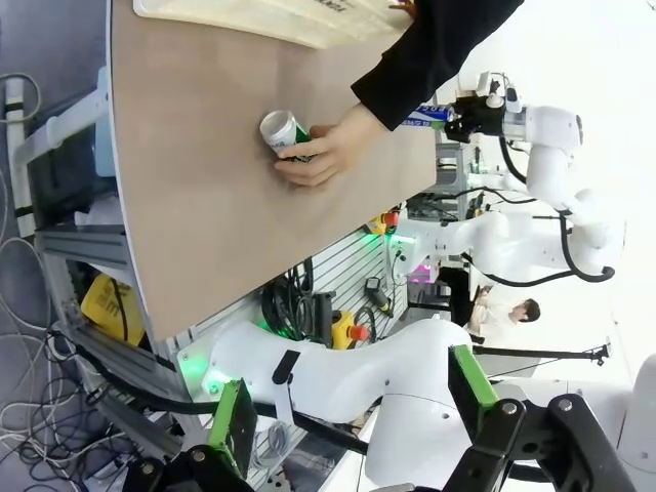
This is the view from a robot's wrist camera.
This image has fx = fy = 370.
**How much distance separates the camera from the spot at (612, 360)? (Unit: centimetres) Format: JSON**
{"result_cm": 293.8}

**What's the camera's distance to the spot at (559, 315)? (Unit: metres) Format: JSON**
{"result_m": 3.983}

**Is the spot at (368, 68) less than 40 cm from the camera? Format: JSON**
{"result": false}

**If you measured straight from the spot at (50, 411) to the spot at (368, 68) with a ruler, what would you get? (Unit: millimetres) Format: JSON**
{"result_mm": 1374}

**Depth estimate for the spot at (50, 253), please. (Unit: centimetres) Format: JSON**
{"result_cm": 79.0}

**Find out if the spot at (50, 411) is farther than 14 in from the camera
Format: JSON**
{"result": true}

